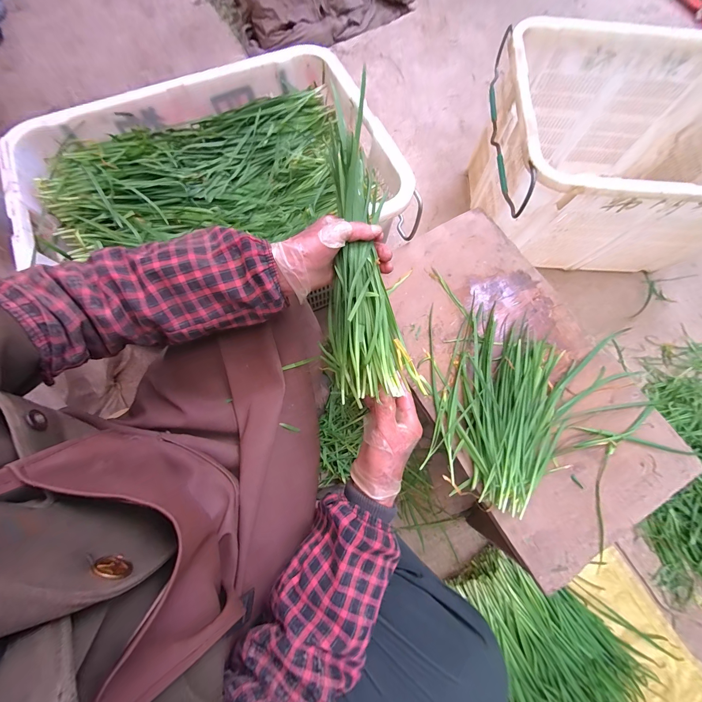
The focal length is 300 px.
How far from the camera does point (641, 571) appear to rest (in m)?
0.681

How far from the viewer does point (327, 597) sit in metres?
0.295

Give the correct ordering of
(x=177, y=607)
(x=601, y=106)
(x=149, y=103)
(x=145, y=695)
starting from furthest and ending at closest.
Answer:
(x=601, y=106) → (x=149, y=103) → (x=177, y=607) → (x=145, y=695)

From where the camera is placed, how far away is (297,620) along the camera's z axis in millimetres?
288

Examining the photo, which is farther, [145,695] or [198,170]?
[198,170]

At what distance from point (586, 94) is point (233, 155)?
908 mm

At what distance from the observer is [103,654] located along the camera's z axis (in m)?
0.178

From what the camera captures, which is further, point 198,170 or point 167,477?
point 198,170

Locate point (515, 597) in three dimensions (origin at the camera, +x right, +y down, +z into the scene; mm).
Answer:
(329, 493, 594)

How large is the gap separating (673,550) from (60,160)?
1.553m

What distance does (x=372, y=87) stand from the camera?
1.036m

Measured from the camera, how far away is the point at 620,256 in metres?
0.792

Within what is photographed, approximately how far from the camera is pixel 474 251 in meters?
0.607

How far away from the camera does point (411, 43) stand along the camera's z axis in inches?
43.30

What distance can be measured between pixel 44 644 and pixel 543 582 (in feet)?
1.875

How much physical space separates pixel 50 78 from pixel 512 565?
2062mm

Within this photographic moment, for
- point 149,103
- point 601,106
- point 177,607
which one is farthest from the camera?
point 601,106

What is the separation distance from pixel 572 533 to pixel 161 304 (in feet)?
2.186

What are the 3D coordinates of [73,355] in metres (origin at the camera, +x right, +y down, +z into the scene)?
(-0.285, 0.004, 0.305)

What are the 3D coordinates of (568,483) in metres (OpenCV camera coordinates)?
(0.358, 0.218, 0.489)

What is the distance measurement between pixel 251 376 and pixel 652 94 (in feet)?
3.951

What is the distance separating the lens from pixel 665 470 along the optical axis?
492 mm
